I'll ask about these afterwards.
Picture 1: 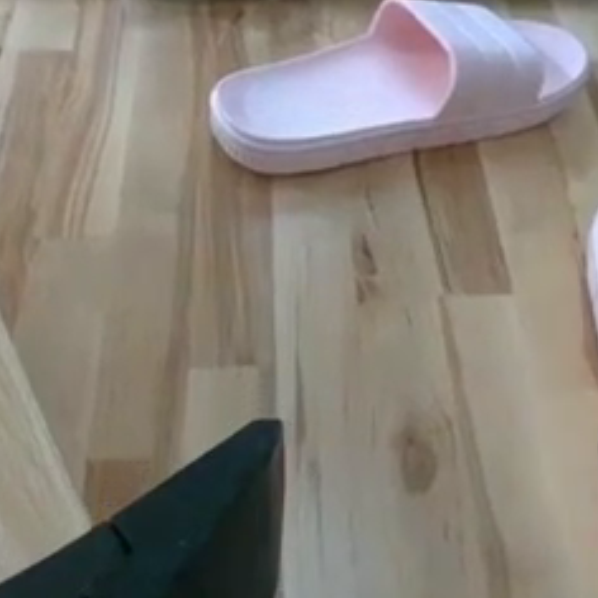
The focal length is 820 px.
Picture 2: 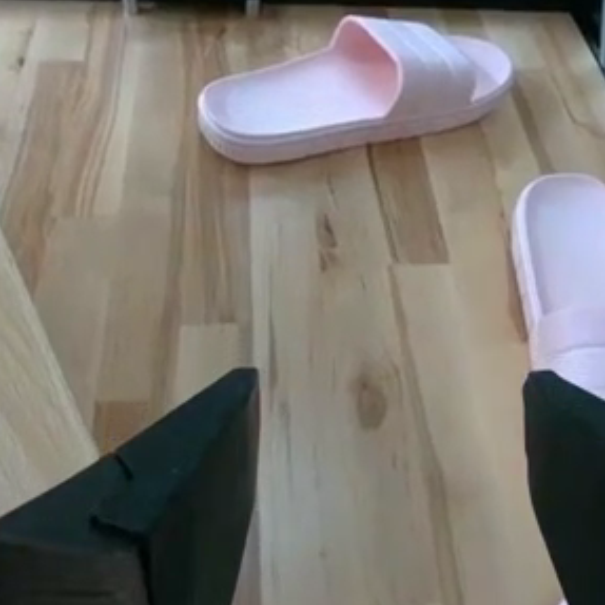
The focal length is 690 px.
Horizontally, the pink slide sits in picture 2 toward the right.
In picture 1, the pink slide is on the right.
